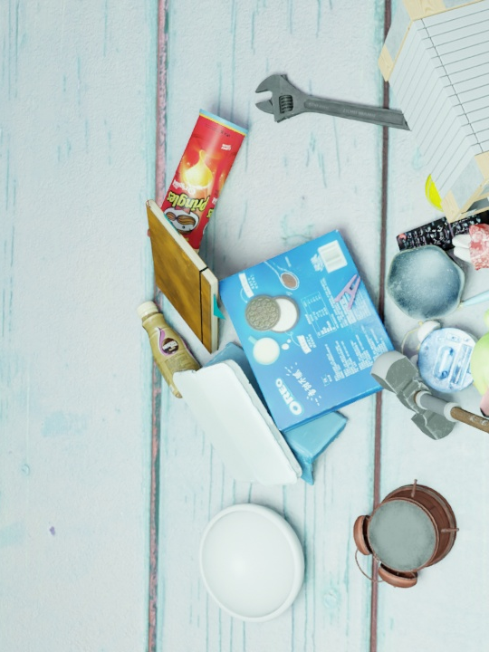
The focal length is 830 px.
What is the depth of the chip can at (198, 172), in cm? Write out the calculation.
Opposite edges: (224, 119), (178, 233)
Actual span across the view ≈ 19.2 cm
Span in pixels = √((224 − 178)² + (233 − 119)²) = 123 px
Distance from the camera = focal length × actual span ÷ span in pixels = 830 × 19.2 ÷ 123 = 129.6 cm
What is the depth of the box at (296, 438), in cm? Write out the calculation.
Opposite edges: (208, 360), (313, 484)
Actual span across the view ≈ 24.9 cm
Span in pixels = √((313 − 208)² + (484 − 360)²) = 162 px
Distance from the camera = focal length × actual span ÷ span in pixels = 830 × 24.9 ÷ 162 = 127.6 cm
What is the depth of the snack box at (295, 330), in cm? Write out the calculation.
Opposite edges: (279, 254), (348, 405)
Actual span across the view ≈ 23.8 cm
Span in pixels = √((348 − 279)² + (405 − 254)²) = 166 px
Distance from the camera = focal length × actual span ÷ span in pixels = 830 × 23.8 ÷ 166 = 119.0 cm
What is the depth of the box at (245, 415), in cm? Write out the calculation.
Opposite edges: (202, 367), (275, 485)
Actual span across the view ≈ 20.4 cm
Span in pixels = √((275 − 202)² + (485 − 367)²) = 139 px
Distance from the camera = focal length × actual span ÷ span in pixels = 830 × 20.4 ÷ 139 = 121.8 cm
